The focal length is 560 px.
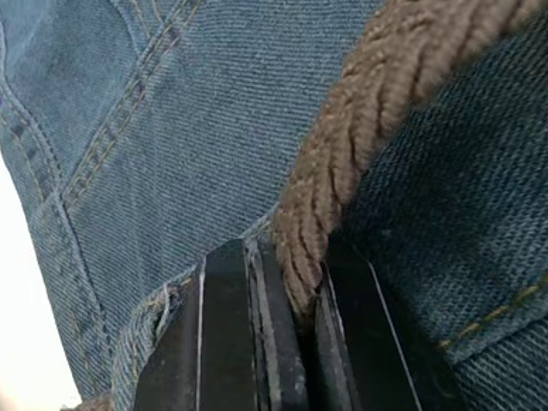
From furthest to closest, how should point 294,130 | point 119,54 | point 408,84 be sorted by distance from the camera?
point 119,54 → point 294,130 → point 408,84

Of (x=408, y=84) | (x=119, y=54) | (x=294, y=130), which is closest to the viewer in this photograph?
(x=408, y=84)

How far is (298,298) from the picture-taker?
73 mm

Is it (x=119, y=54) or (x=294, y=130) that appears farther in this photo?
(x=119, y=54)

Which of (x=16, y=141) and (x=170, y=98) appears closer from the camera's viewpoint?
(x=170, y=98)

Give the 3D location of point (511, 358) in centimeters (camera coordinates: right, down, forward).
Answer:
(3.3, 2.1, 7.7)

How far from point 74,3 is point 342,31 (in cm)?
11.2

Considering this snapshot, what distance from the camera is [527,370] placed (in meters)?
0.076

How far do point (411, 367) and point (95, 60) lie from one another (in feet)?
0.453

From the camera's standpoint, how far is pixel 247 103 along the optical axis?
117 mm

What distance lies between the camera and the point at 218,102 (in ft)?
0.402

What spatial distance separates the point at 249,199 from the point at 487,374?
5.3 cm

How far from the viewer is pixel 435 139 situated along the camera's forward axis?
0.276ft

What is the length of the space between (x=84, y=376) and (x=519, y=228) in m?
0.104

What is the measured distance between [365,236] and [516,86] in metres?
0.031

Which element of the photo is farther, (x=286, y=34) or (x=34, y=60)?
(x=34, y=60)

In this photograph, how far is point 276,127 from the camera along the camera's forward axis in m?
0.110

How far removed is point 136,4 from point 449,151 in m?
0.106

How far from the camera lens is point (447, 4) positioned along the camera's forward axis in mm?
67

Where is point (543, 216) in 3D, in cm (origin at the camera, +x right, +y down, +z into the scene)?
(3.7, 0.2, 7.8)

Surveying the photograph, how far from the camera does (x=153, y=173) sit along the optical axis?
132 millimetres

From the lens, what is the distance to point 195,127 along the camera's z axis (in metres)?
0.125

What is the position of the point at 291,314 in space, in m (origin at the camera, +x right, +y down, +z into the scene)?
(0.002, 0.014, 0.071)
